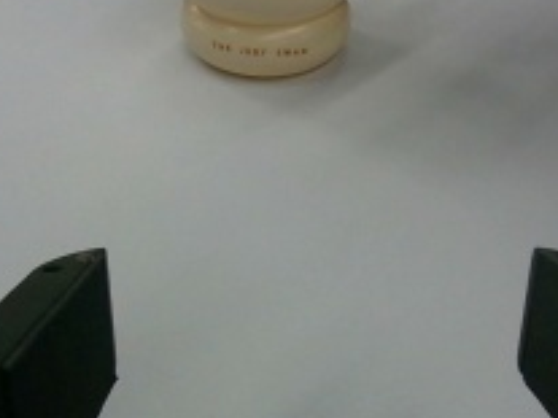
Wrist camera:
Q: What's the distance from my viewpoint to the holder at x=268, y=1?
A: 30.8 cm
Q: How far into the scene is the point at x=389, y=279, counting from the camera?
A: 24.2 cm
Q: In this photo, does the point at x=287, y=392 lie less than 50 cm from the point the shot was taken from? (yes/no)
A: yes
Q: How far into the scene is the point at x=125, y=138, counting from the camera?
A: 30.5 cm
Q: What's the z-distance of the point at x=470, y=214 from the camera?
A: 27.3 cm
